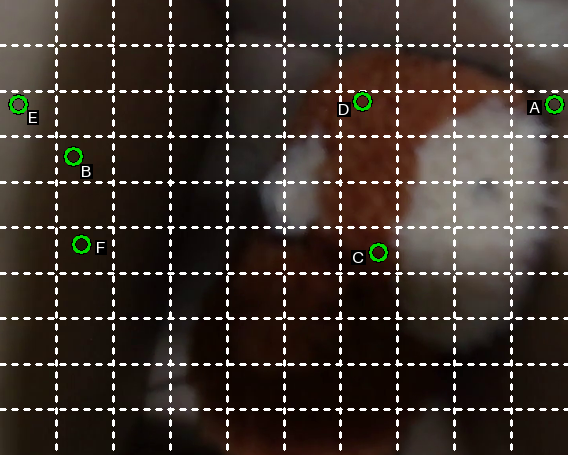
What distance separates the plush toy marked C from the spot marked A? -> 7.5 centimeters
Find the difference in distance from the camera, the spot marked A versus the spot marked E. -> 6.0 centimeters
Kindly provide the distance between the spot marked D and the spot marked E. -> 9.8 centimeters
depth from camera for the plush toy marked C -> 15.3 centimeters
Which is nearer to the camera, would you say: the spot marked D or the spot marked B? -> The spot marked B
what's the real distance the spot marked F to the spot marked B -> 2.7 centimeters
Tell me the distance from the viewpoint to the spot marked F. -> 12.7 centimeters
